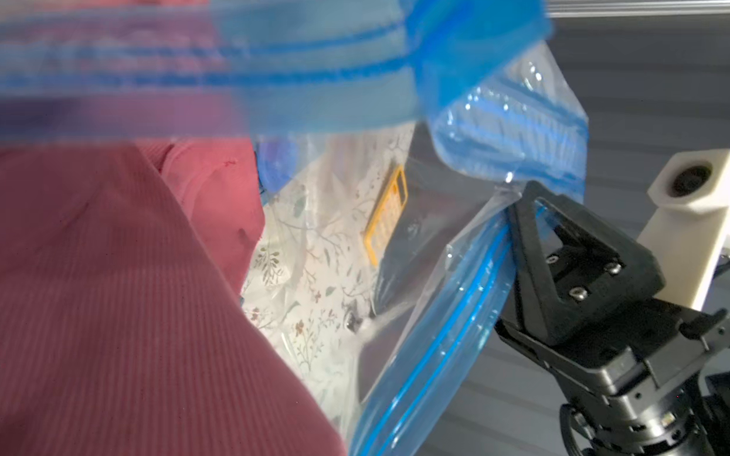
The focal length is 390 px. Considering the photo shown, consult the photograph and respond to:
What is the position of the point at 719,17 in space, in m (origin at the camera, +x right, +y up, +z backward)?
(0.521, 0.290, -0.672)

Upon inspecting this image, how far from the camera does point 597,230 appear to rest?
0.205 m

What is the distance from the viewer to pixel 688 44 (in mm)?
676

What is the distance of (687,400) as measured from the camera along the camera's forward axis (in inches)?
8.67

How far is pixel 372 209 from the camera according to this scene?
1.933ft

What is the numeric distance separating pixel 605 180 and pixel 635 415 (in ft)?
1.836

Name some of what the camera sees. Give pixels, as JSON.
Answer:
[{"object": "blue zip strip", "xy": [432, 348]}]

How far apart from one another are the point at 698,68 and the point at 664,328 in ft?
2.138

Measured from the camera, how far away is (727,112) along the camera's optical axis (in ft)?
2.099

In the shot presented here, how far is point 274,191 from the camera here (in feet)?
1.065

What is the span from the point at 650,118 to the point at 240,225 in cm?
67.3

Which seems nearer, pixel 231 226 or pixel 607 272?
pixel 607 272

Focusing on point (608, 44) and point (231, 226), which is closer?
point (231, 226)

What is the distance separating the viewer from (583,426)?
0.222m

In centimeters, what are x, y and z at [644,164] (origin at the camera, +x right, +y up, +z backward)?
(41.7, 8.6, -65.4)

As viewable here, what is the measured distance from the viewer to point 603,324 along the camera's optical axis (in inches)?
7.93

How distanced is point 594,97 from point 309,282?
21.97 inches

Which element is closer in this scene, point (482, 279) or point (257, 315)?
point (482, 279)
